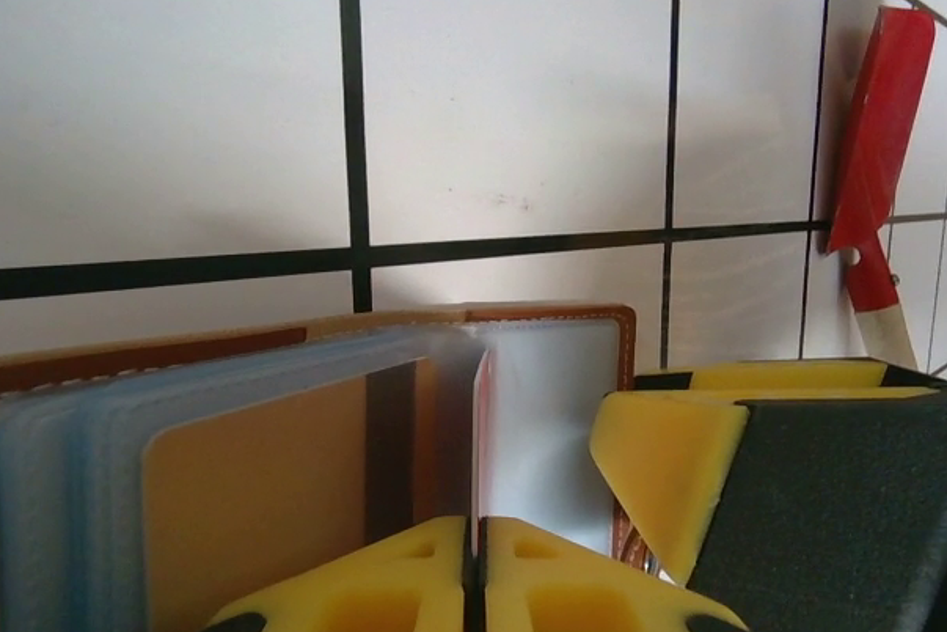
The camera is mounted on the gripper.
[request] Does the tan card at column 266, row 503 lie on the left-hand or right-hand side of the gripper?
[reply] left
